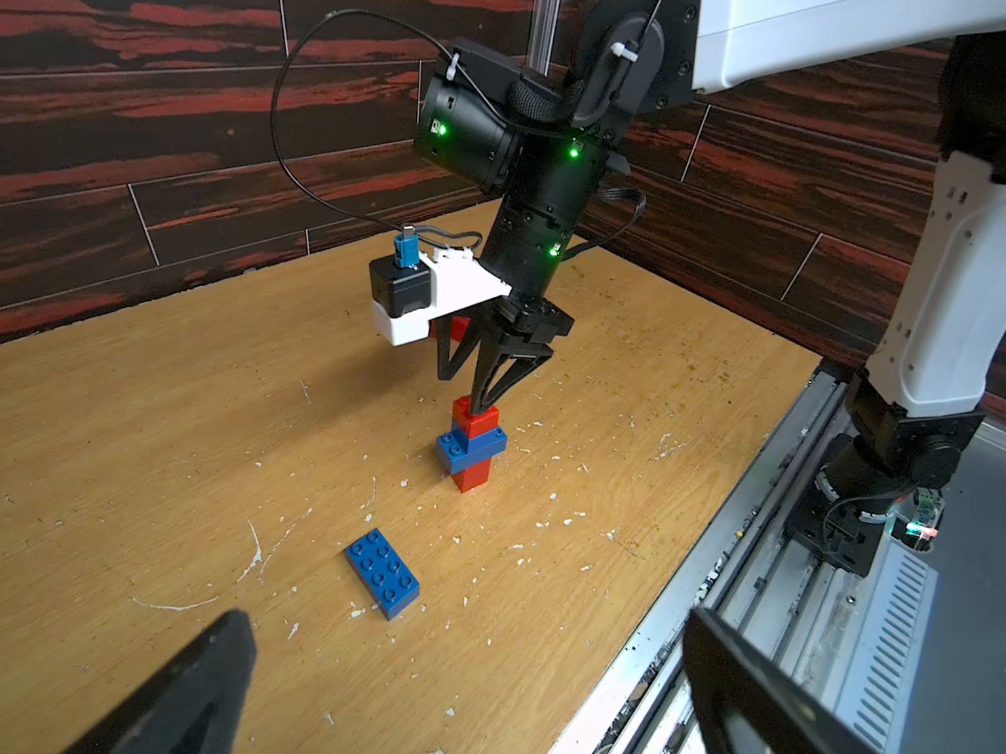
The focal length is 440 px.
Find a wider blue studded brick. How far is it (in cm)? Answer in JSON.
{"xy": [374, 559], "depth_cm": 37.1}
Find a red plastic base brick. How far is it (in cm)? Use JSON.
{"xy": [470, 477], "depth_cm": 43.9}
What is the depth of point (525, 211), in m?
0.300
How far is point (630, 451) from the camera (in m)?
0.511
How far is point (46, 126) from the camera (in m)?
0.470
